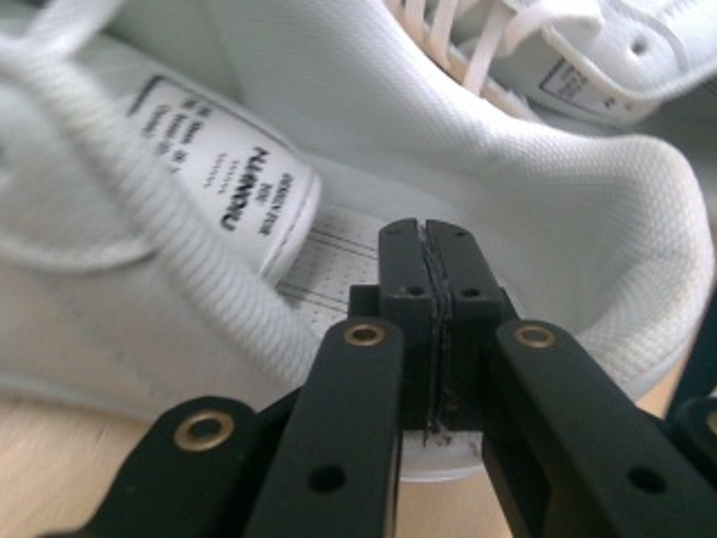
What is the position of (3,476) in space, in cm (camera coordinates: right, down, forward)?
(-8.8, 5.2, 12.7)

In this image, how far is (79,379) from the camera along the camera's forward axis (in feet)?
0.375

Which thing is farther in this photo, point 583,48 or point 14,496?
point 583,48

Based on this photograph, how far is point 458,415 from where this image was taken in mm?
87

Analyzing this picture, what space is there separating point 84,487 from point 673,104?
0.924 feet

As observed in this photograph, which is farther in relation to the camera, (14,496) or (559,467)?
(14,496)

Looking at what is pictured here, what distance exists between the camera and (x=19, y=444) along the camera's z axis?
130 millimetres

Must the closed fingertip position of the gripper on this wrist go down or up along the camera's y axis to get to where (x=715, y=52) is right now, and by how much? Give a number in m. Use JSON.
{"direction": "up", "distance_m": 0.076}

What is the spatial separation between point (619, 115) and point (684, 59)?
4.7 centimetres

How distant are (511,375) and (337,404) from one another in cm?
2.5

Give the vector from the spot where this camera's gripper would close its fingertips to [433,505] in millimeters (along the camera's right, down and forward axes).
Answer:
(6, 65, 35)

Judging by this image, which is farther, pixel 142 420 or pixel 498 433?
pixel 142 420

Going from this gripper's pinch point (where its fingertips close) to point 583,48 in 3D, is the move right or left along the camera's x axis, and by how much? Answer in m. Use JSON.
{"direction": "right", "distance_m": 0.055}

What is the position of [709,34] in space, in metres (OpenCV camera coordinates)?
(0.110, -0.074, 0.145)

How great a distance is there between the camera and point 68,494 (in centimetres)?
12.8

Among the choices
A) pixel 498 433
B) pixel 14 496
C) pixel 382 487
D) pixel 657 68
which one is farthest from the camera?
pixel 657 68

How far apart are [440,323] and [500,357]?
1.5 centimetres

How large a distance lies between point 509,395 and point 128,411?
0.098 meters

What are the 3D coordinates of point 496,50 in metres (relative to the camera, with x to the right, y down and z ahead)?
(0.050, -0.079, 0.172)

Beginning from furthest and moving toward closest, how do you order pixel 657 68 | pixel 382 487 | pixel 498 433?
pixel 657 68 → pixel 498 433 → pixel 382 487

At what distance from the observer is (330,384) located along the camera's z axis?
6.6cm

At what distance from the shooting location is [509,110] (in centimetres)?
18.7

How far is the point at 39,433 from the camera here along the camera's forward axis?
13.2cm

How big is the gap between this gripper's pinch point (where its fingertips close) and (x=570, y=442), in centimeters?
6.0

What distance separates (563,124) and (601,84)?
5.1 cm

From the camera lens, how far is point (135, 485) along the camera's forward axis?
2.14 inches

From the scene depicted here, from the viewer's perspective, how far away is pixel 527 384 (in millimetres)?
64
